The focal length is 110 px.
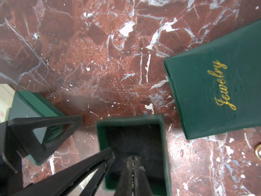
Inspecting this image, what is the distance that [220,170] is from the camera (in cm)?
12.7

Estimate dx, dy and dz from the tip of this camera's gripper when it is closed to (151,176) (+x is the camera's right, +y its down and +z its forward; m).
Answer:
(0.027, 0.048, 0.053)

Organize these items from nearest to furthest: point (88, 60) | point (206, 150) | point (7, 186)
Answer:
point (7, 186) < point (206, 150) < point (88, 60)

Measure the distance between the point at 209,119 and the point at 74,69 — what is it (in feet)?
0.632

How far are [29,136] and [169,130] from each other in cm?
17.5

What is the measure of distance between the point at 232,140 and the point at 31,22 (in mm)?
344

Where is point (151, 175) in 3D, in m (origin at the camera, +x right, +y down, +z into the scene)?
(0.028, 0.097, 0.148)

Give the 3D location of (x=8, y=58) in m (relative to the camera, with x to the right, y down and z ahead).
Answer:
(-0.252, -0.075, 0.231)

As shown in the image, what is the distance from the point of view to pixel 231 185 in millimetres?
125

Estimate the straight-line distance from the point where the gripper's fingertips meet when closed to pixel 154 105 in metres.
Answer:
0.071

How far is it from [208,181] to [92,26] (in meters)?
0.244

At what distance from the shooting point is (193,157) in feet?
0.443

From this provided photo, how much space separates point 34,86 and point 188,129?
0.885 feet

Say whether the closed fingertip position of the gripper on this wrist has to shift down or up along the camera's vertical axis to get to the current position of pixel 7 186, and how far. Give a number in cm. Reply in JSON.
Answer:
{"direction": "down", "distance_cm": 2.0}

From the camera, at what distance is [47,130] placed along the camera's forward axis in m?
0.166

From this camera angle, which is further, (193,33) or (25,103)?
(25,103)

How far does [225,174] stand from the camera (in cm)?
12.6

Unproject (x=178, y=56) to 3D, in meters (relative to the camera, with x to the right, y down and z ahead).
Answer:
(0.048, -0.039, 0.111)

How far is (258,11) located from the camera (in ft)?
0.342

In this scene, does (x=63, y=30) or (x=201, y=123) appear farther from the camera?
(x=63, y=30)

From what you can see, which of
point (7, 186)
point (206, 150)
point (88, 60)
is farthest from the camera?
point (88, 60)

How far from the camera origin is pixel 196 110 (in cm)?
11.0

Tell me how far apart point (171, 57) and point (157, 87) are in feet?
0.129

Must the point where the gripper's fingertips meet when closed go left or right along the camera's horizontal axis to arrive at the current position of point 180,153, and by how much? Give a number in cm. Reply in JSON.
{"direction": "right", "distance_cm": 6.1}

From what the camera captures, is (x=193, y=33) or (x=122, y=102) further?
(x=122, y=102)

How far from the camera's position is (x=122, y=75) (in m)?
0.154

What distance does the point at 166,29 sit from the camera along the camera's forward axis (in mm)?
131
